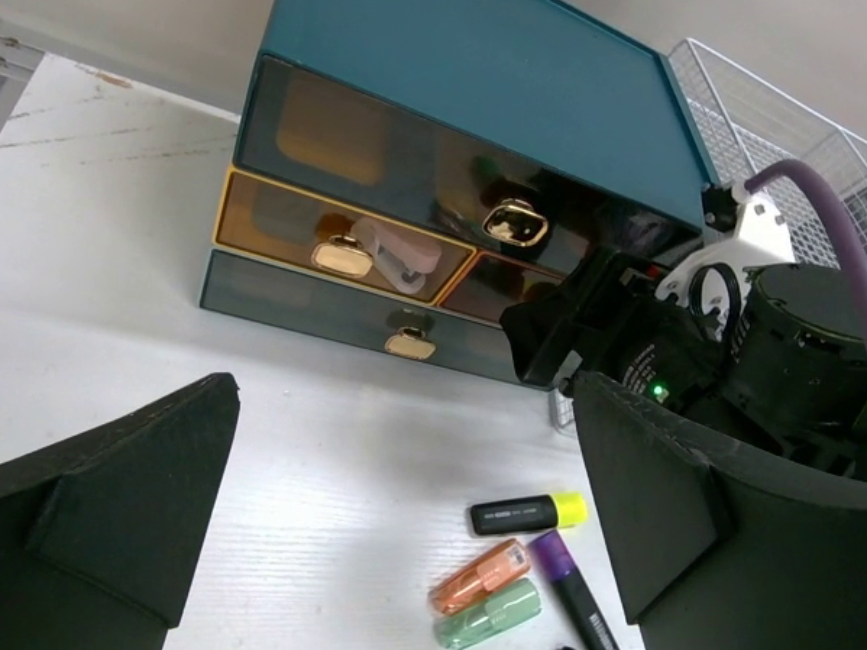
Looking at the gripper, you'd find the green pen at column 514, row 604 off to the right in this shot.
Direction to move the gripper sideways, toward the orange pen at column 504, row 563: right.
